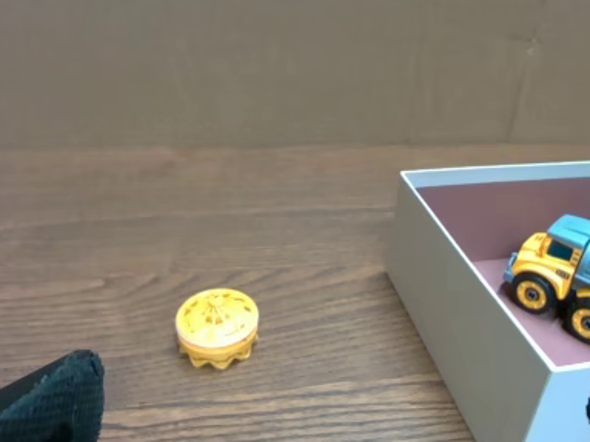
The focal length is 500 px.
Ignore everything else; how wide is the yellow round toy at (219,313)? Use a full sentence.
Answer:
The width across the yellow round toy at (219,313) works out to 4.9 cm.
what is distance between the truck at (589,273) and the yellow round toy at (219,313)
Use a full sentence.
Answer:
The distance of the truck at (589,273) from the yellow round toy at (219,313) is about 25.0 cm.
